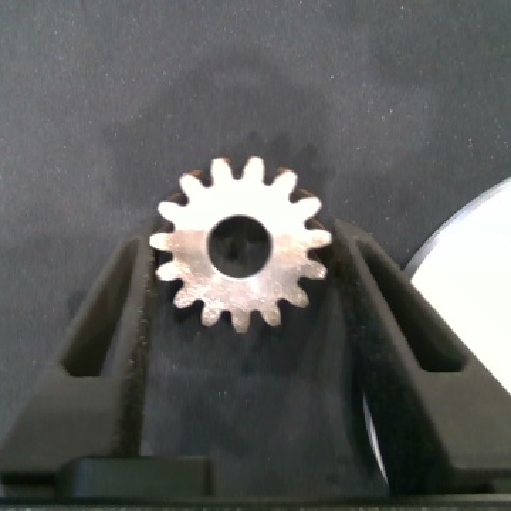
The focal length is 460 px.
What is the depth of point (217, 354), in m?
0.136
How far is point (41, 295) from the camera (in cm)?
13.6
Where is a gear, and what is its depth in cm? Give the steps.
Location: (233, 198)
Edges: (226, 160), (253, 309)
Size in pixels = sqrt((253 - 226)**2 + (309 - 160)**2) = 151 px
True size ~ 3.7 cm
Depth = focal length * true size / size in pixels = 460 * 3.7 / 151 = 11.3 cm
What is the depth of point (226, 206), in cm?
11.0
